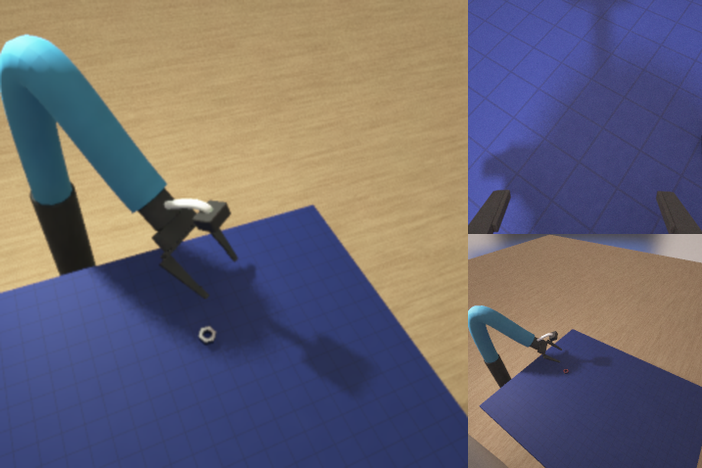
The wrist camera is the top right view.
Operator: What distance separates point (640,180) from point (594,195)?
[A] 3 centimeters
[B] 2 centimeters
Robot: [A]
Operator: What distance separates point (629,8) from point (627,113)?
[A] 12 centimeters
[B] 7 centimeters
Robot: [A]
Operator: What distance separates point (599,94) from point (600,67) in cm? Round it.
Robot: 3 centimeters
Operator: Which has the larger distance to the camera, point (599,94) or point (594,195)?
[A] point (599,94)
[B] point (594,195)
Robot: [A]
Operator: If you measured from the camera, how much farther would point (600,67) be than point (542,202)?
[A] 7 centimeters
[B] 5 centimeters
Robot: [B]
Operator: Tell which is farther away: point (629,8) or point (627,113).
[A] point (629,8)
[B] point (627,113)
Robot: [A]
